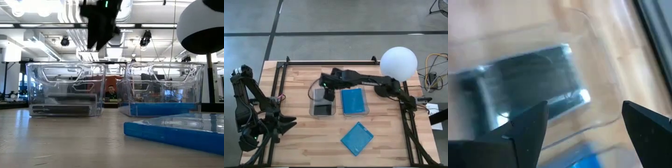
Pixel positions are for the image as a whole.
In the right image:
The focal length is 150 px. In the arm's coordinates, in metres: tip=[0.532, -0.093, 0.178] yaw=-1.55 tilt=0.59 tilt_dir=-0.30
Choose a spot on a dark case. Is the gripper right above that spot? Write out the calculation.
Dark case: at (527, 88)
Going straight down, the gripper lands at: (560, 112)
Gap right in the image ≈ -0.063 m
Gap up in the image ≈ 0.042 m
Image right, in the arm's axes = (cos(yaw), sin(yaw)) = (cos(-1.55), sin(-1.55)) = (0.021, -1.000)
Image up, in the arm's axes = (-sin(yaw), cos(yaw)) = (1.000, 0.021)
Move = gap right × image right + gap up × image up = -0.063 × (0.021, -1.000) + 0.042 × (1.000, 0.021) = (0.041, 0.064) m
Target = tip + move = (0.532, -0.093) + (0.041, 0.064) = (0.573, -0.029) m
Distance to move = √(0.041² + 0.064²) = 0.076 m
Lined up (within 0.02 m)? 0.076 ≥ 0.02, so no
